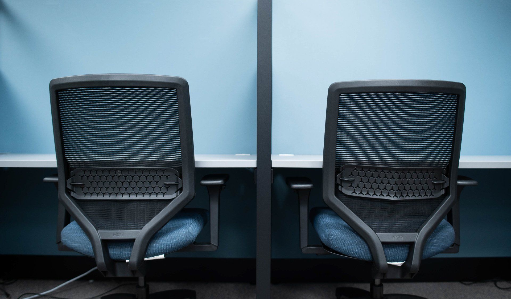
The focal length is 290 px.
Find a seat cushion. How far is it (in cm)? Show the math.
Location: (156, 245)
Endpoints: (62, 243), (203, 227)
Size in pixels = √((203 − 62)² + (243 − 227)²) = 142 px
Real size ≈ 48.9 cm
Distance = focal length × real size / size in pixels = 290 × 48.9 / 142 = 99.9 cm
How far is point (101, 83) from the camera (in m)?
0.88
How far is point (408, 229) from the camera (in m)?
0.98
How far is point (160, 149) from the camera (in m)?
0.96
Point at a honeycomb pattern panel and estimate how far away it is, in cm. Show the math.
Location: (124, 183)
Endpoints: (67, 184), (181, 184)
Size in pixels = 181 − 67 = 114 px
Real size ≈ 38.2 cm
Distance = focal length × real size / size in pixels = 290 × 38.2 / 114 = 97.2 cm
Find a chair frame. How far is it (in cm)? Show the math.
Location: (164, 213)
Endpoints: (120, 73), (144, 273)
Size in pixels = √((144 − 120)² + (273 − 73)²) = 201 px
Real size ≈ 66.0 cm
Distance = focal length × real size / size in pixels = 290 × 66.0 / 201 = 95.2 cm
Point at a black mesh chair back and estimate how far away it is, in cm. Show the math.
Location: (122, 149)
Endpoints: (114, 74), (134, 249)
Size in pixels = √((134 − 114)² + (249 − 74)²) = 176 px
Real size ≈ 57.8 cm
Distance = focal length × real size / size in pixels = 290 × 57.8 / 176 = 95.2 cm
